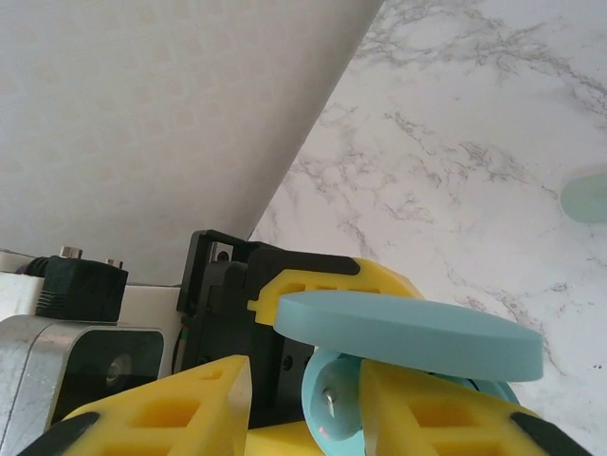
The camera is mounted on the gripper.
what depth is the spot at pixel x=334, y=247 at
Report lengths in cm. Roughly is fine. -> Roughly 56 cm from the viewpoint.
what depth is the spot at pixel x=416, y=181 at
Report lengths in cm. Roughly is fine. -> Roughly 50 cm from the viewpoint.
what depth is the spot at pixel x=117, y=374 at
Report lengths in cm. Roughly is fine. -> Roughly 10 cm from the viewpoint.
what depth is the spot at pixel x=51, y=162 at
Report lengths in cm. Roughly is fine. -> Roughly 53 cm from the viewpoint.
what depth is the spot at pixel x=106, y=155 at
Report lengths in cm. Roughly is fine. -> Roughly 56 cm from the viewpoint.
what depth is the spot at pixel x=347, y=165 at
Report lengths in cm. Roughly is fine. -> Roughly 59 cm from the viewpoint.
